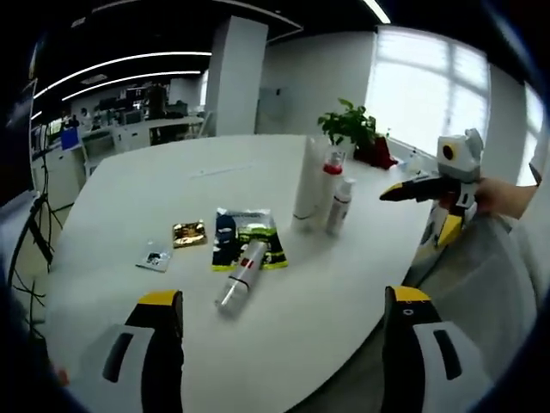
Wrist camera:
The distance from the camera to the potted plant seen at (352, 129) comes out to 89.4 cm.
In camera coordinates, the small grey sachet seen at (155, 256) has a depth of 24.7 cm.
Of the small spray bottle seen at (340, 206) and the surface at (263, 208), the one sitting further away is the surface at (263, 208).
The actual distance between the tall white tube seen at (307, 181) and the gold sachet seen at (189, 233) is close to 23.5 cm.
